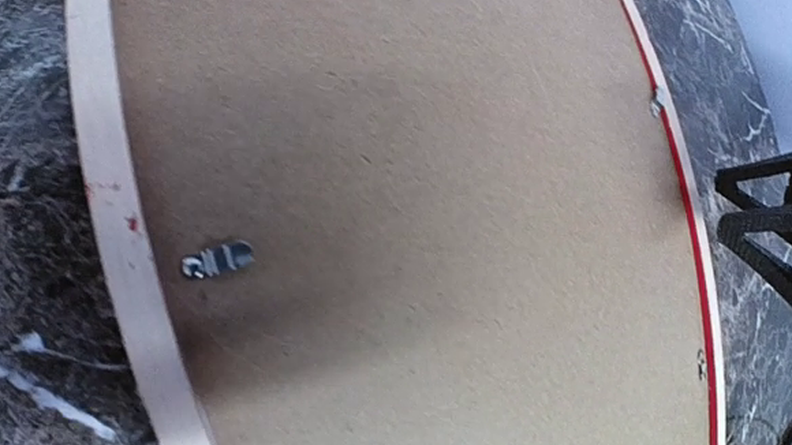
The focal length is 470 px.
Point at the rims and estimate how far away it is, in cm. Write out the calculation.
Position in the image: (215, 261)
Endpoints: (182, 271), (252, 249)
Span in the image = sqrt((252 - 182)^2 + (271 - 249)^2) = 73 px
Physical span ≈ 2.3 cm
Depth = focal length * physical span / span in the image = 470 * 2.3 / 73 = 14.8 cm
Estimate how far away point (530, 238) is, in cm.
19.3
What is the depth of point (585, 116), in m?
0.218
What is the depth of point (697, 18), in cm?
35.3
